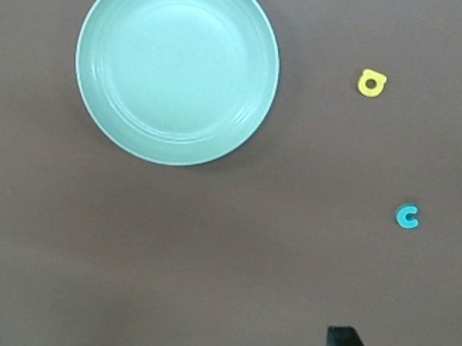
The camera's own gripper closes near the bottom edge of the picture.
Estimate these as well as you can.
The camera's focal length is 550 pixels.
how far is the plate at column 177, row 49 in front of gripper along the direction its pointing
15.6 inches
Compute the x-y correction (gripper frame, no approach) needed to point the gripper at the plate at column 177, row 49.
Left: 0.5 inches / up: 4.3 inches
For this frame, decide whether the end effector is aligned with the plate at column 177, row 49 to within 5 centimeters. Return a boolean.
False
